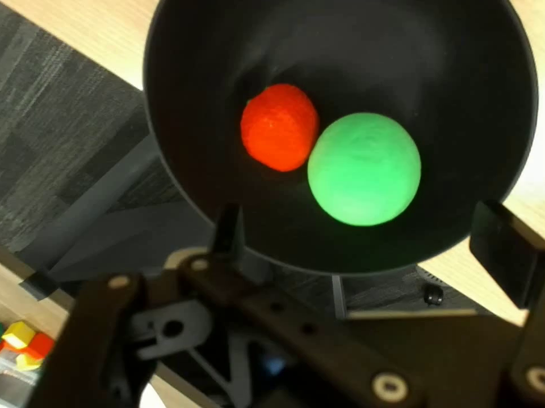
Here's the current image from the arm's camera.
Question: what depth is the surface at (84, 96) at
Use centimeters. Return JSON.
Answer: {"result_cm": 126.8}

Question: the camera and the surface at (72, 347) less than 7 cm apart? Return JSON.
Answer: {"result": false}

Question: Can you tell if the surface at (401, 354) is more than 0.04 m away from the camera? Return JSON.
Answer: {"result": true}

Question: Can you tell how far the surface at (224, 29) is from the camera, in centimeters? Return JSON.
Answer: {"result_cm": 20.9}

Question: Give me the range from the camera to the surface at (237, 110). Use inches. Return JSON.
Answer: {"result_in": 9.3}

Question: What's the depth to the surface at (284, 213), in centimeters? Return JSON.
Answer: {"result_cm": 23.5}

